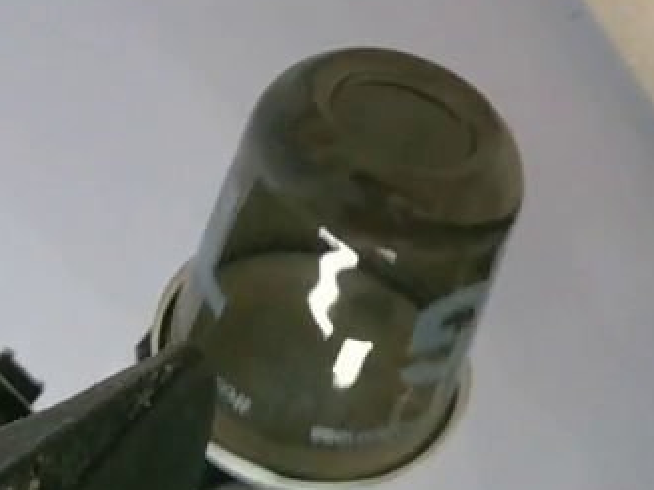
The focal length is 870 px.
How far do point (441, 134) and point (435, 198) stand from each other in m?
0.02

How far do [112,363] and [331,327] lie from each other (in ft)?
1.98

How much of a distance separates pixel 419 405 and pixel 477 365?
1.849 ft

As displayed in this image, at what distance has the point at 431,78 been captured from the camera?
212mm

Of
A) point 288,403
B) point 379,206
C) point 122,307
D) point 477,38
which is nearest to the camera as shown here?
point 379,206

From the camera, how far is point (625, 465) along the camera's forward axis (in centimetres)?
77.9

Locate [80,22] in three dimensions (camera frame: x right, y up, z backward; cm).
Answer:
(-18.5, 17.2, -71.0)

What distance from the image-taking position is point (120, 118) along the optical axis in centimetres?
72.4

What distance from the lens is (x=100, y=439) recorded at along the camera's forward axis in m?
0.11

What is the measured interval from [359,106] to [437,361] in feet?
0.21

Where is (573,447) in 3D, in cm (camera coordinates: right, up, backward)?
(22.9, -18.9, -77.6)

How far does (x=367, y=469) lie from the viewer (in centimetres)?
22.1

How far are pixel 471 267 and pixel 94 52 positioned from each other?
1.914 feet

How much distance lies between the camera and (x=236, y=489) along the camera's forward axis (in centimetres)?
23.9

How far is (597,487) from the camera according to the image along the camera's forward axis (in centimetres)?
78.4

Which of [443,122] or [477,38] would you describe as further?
[477,38]

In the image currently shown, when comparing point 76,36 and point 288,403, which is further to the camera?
point 76,36

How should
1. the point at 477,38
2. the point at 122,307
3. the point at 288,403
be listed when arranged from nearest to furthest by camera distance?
1. the point at 288,403
2. the point at 477,38
3. the point at 122,307

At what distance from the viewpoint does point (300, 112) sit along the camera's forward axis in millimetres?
194

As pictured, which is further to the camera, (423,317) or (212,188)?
(212,188)

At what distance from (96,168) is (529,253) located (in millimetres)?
363

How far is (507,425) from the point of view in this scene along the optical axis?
2.536 ft

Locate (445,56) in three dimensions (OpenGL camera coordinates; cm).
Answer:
(9.9, 15.5, -70.5)
